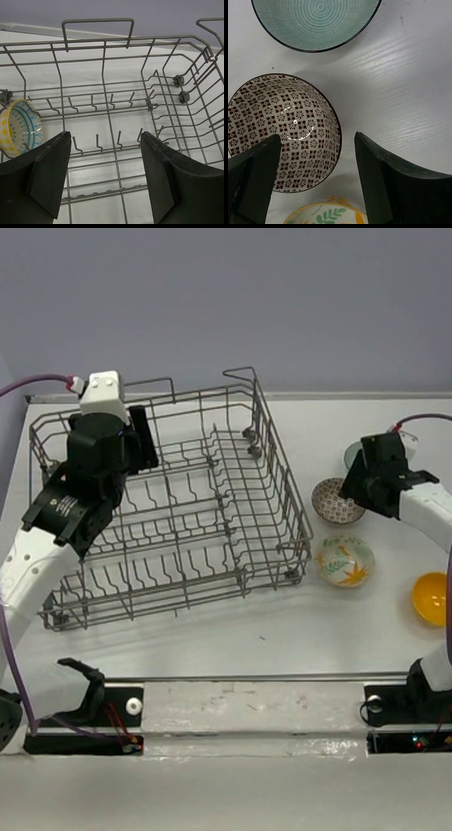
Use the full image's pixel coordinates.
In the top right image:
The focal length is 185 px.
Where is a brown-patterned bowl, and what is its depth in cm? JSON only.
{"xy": [283, 126], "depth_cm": 22.4}
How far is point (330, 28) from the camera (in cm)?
18.7
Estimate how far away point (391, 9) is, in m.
0.189
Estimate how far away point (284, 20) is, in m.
0.179
